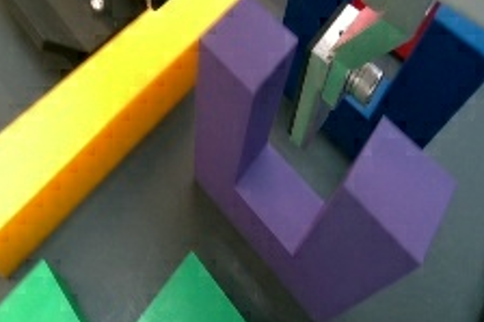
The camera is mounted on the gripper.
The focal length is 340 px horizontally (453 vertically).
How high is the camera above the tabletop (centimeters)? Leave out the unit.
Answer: 20.3
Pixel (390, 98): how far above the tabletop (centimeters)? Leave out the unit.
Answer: 5.4
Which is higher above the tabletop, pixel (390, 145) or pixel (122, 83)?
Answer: pixel (390, 145)
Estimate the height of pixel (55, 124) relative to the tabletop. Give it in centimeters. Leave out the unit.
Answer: 3.7
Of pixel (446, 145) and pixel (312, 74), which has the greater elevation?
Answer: pixel (312, 74)
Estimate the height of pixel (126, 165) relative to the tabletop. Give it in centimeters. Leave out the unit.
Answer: 0.0
